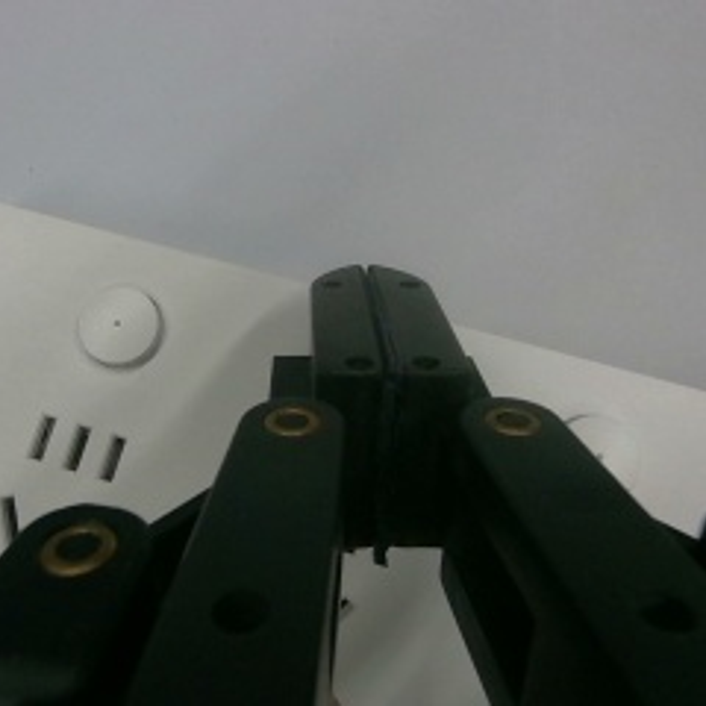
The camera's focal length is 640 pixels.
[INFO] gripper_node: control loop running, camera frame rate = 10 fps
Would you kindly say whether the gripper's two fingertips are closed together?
Yes, they are

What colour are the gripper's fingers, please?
Black

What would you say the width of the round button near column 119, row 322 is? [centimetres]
1.4 centimeters

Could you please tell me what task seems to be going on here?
Possibly reaching towards a panel

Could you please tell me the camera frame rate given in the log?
The camera frame rate in the log is 10 fps.

